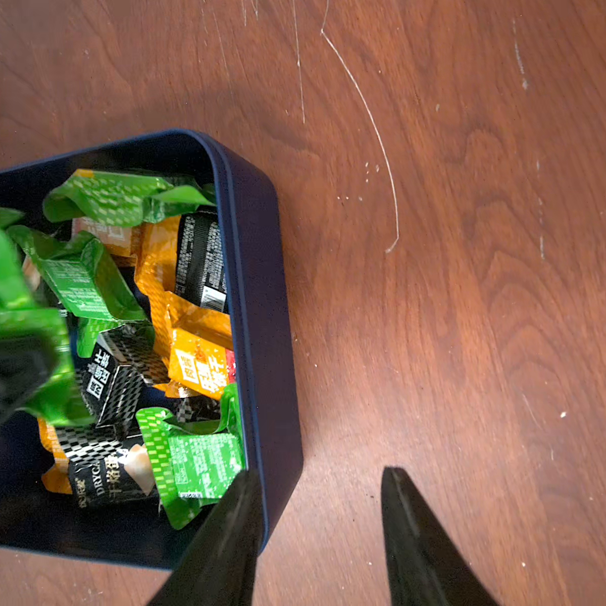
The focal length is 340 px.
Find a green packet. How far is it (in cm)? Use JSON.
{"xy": [125, 200], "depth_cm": 17.3}
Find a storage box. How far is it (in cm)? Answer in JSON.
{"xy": [18, 516], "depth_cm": 20.3}
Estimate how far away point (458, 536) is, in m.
0.183
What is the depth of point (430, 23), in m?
0.168
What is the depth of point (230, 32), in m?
0.192
